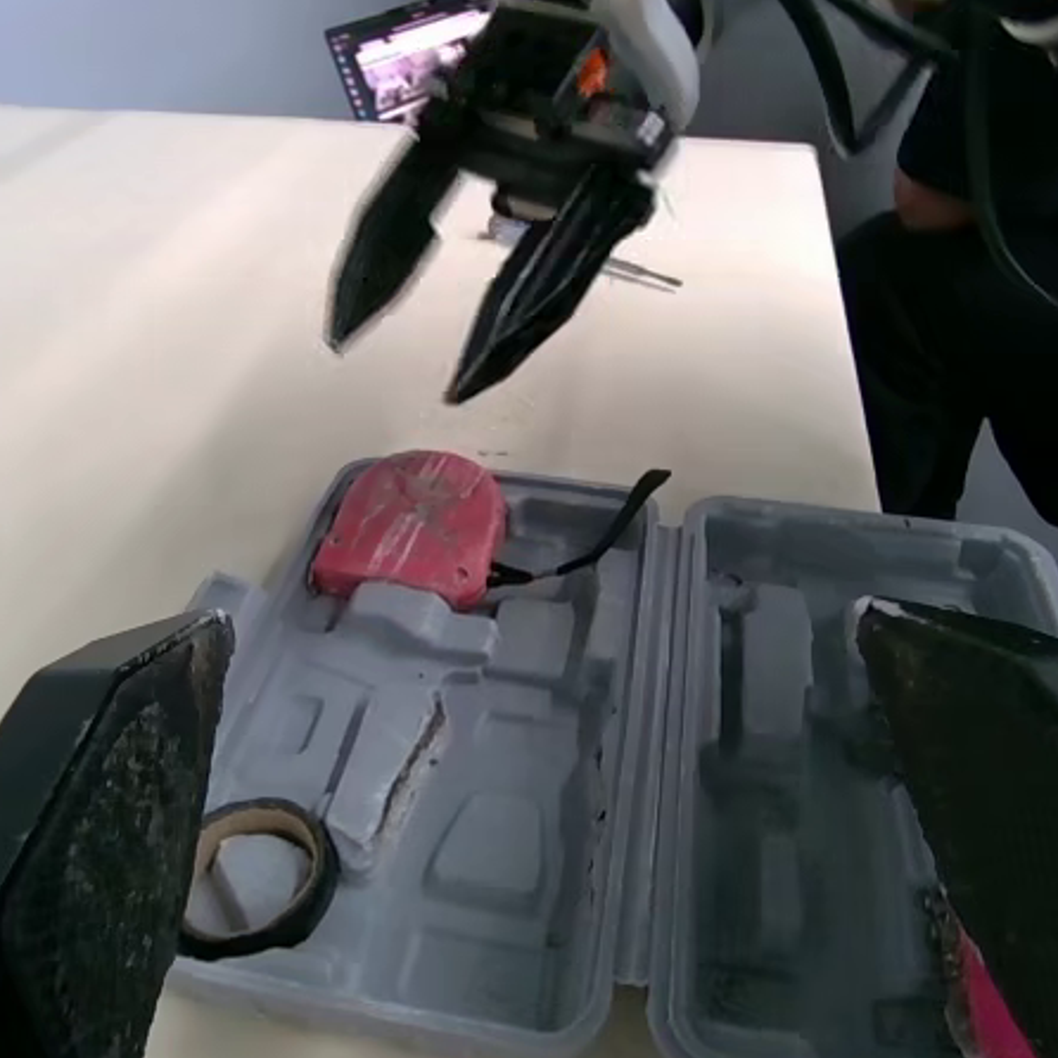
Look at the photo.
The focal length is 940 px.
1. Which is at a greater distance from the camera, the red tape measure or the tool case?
The red tape measure
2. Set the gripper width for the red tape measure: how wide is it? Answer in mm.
~59mm
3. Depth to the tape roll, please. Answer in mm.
~230mm
